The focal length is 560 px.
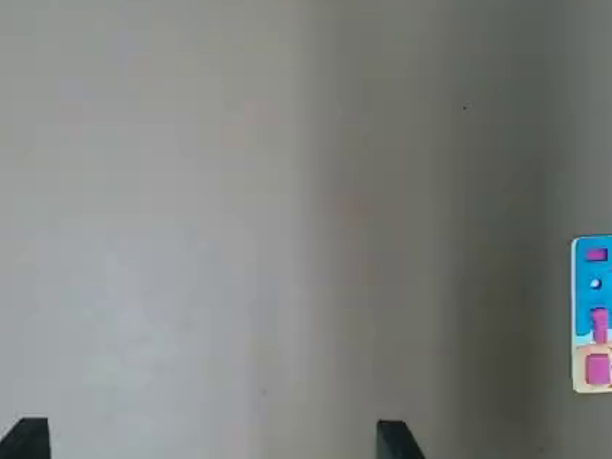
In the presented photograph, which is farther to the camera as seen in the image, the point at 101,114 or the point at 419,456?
the point at 101,114

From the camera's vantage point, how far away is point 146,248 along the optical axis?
609 millimetres

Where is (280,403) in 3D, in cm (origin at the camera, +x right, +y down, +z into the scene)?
(-2.9, 19.8, 63.2)

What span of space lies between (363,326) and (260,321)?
11.5 cm

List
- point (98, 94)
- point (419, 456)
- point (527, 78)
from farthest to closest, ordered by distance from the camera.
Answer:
point (527, 78) > point (98, 94) > point (419, 456)

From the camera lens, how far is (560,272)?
0.652m

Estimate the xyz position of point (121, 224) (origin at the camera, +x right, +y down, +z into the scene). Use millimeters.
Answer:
(-204, -6, 605)

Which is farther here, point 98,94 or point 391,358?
point 391,358

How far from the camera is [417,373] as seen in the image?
64.4 cm

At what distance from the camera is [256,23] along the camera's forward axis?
1.990ft

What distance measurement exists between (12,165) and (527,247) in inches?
22.75

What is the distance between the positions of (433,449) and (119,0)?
611 mm

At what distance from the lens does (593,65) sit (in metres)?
0.642

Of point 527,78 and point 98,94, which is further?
point 527,78

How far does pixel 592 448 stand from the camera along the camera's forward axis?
2.188 feet

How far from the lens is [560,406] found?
26.02 inches

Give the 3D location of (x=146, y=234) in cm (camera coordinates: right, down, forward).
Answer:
(-17.7, 0.6, 60.8)

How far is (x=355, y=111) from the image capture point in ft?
2.040

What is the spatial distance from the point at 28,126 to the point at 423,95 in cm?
43.3

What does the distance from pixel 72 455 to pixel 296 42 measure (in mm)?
531

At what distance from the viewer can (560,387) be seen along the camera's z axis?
0.660 m

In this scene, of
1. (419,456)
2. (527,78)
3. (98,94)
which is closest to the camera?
(419,456)

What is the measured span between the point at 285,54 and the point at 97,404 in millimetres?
446
